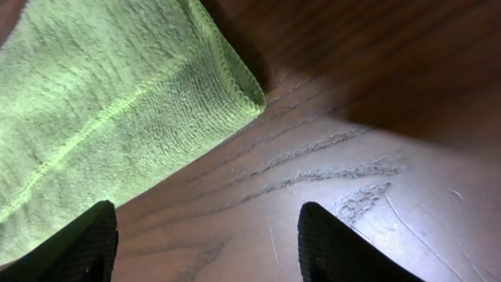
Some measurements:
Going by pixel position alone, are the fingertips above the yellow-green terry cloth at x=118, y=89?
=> No.
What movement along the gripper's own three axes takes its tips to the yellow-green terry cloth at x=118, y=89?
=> 0.042 m left, 0.016 m up, 0.072 m forward.
